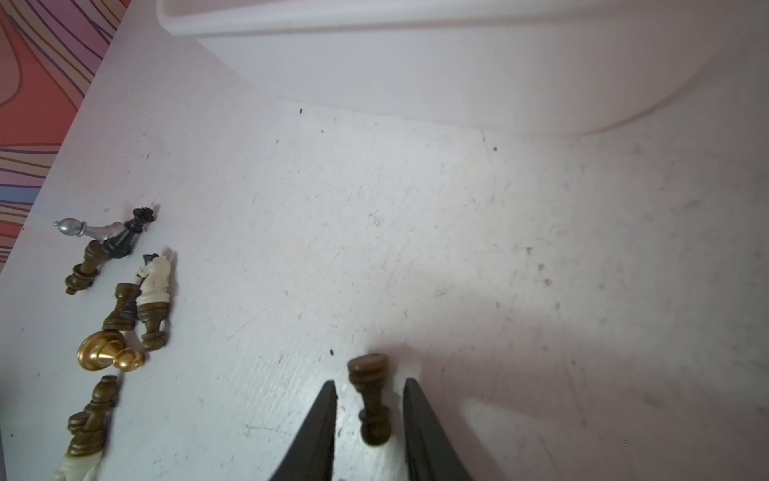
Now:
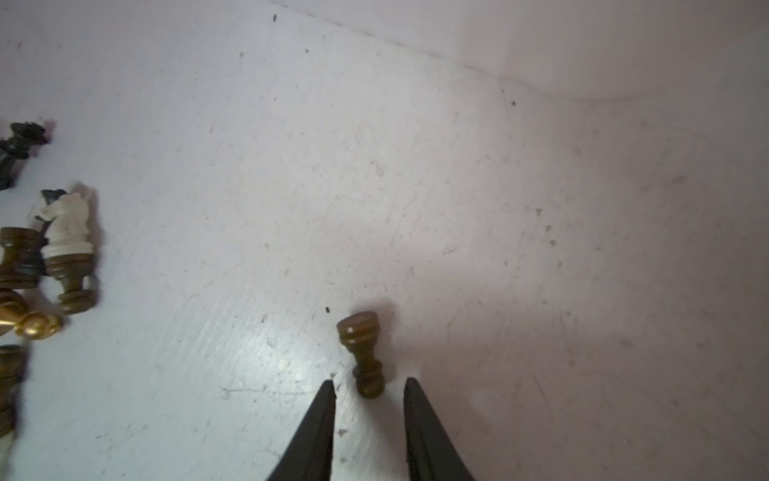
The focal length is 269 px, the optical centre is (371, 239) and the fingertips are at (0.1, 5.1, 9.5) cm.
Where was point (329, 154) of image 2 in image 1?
[336, 211]
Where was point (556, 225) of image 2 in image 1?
[549, 263]
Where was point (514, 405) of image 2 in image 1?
[518, 472]
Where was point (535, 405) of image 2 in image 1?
[544, 473]
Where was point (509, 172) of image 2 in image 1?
[495, 212]
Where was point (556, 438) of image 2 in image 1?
out of view
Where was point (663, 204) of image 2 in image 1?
[673, 232]
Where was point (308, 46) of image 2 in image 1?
[323, 127]
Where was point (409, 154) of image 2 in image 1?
[402, 204]
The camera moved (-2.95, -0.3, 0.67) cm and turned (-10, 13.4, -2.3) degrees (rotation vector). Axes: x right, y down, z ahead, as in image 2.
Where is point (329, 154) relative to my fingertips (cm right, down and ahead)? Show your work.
In image 1: (336, 211)
Lens distortion: small
Without the rotation = (336, 211) rotated by (10, -13.4, 2.3) degrees = (268, 156)
Disparity in x = 268 - 329 = -61 px
Pixels from centre = 268 - 371 = -103 px
Depth = (focal length * move right - pixels from centre * move ahead) / disparity = (269 * (-2.95) - (-103) * 0.67) / (-61) = (-793.55 - (-69.01)) / (-61) = -724.54 / (-61) = 11.9 cm
Right of the camera ~ -1.8 cm
Down from the camera ~ -3.5 cm
Offset = (right, down, depth) - fingertips = (-1.8, -3.5, 11.9) - (0.1, 5.1, 9.5) = (-1.9, -8.6, 2.4) cm
Between the fingers? no
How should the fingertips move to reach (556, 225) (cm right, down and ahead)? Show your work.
In image 1: (549, 263)
Lens distortion: small
Without the rotation = (549, 263) rotated by (10, -13.4, 2.3) degrees = (469, 221)
Disparity in x = 469 - 556 = -87 px
Pixels from centre = 469 - 371 = 98 px
Depth = (focal length * move right - pixels from centre * move ahead) / disparity = (269 * (-2.95) - 98 * 0.67) / (-87) = (-793.55 - 65.66) / (-87) = -859.21 / (-87) = 9.9 cm
Right of the camera = (x - centre x) * depth / focal length = (556 - 371) * 9.9 / 269 = 6.8 cm
Down from the camera = (y - centre y) * depth / focal length = (225 - 239) * 9.9 / 269 = -0.5 cm
Offset = (right, down, depth) - fingertips = (6.8, -0.5, 9.9) - (0.1, 5.1, 9.5) = (6.7, -5.6, 0.4) cm
Between the fingers? no
